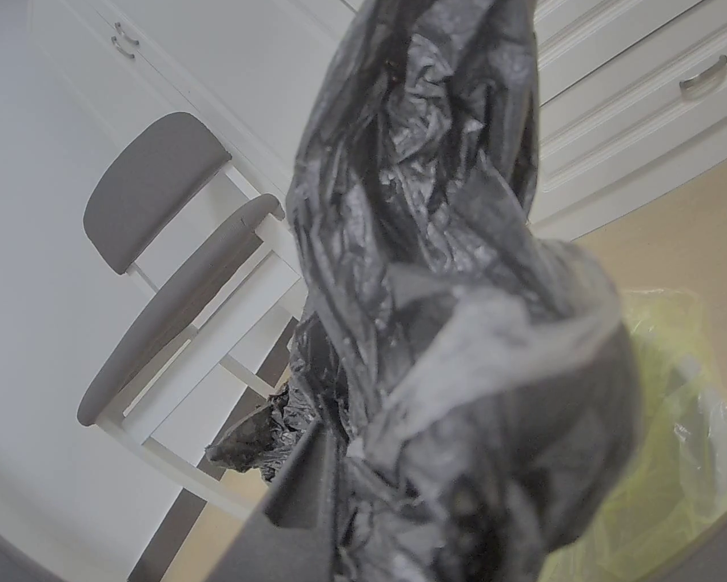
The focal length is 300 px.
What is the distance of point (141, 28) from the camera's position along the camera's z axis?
42.2 cm

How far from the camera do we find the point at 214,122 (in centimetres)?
56.8

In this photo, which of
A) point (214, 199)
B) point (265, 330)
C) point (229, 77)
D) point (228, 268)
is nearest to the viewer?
point (228, 268)

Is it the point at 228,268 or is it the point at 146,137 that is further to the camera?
the point at 146,137

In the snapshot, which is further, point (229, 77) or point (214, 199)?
point (214, 199)

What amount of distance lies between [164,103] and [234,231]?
0.636m

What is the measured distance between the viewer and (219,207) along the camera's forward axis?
0.764 metres

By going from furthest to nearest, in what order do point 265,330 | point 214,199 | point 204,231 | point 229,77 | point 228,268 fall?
point 265,330 → point 204,231 → point 214,199 → point 229,77 → point 228,268

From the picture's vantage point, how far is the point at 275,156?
0.594 metres

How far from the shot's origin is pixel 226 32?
410 mm

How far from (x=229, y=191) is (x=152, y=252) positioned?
1.546 feet

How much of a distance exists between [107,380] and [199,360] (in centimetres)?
11.4

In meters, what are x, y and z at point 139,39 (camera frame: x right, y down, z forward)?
(-0.538, -0.596, 0.443)

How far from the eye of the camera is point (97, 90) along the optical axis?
58.2 cm

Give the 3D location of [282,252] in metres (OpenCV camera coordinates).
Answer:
(-0.083, -0.039, 0.298)

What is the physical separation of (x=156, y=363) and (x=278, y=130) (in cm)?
49.6

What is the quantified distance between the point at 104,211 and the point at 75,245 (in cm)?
46.1

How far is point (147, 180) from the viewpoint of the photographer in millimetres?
523

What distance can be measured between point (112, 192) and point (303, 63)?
1.670 feet

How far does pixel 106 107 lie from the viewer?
62.4 cm

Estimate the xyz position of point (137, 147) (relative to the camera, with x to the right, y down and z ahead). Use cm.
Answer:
(-50.9, -31.4, 50.9)

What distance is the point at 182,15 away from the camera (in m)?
0.392
